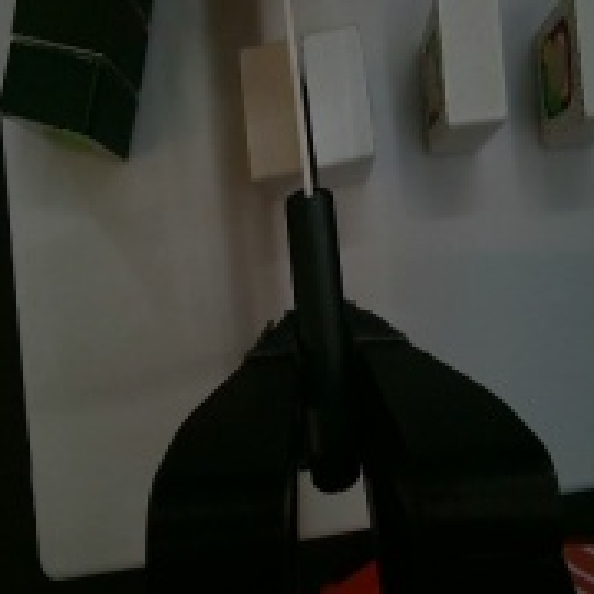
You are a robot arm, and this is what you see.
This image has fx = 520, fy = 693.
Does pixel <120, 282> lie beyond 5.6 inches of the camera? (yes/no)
yes
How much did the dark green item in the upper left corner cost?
Can't tell from the photo.
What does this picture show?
A black gripper holds a dark rod with a thin pale strip extending from it, above a pale surface with several box-shaped objects, including beige, white and dark green ones.
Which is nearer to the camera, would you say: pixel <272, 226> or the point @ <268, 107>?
the point @ <268, 107>
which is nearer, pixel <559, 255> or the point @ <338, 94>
the point @ <338, 94>
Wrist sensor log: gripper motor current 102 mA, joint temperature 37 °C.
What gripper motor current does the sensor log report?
102 mA
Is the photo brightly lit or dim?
The photo is dim, with much of the scene in shadow.
